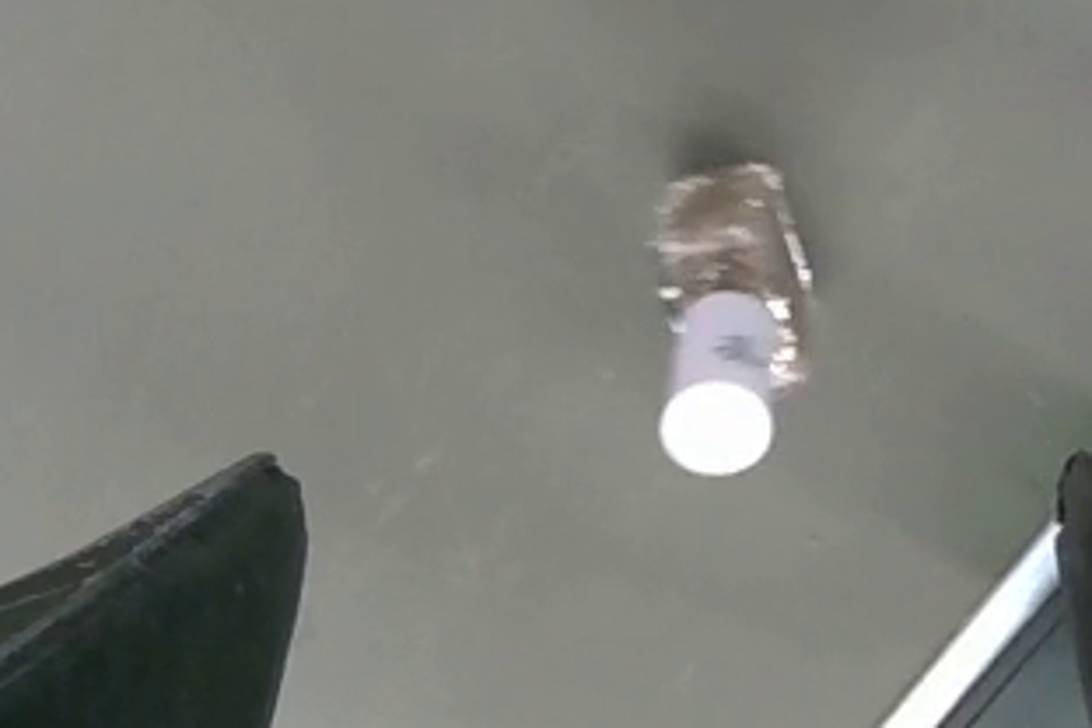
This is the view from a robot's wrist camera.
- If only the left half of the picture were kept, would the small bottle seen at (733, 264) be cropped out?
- Yes.
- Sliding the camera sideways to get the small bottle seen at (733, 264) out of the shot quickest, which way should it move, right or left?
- Left.
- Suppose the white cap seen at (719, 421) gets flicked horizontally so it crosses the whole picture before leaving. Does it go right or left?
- Left.
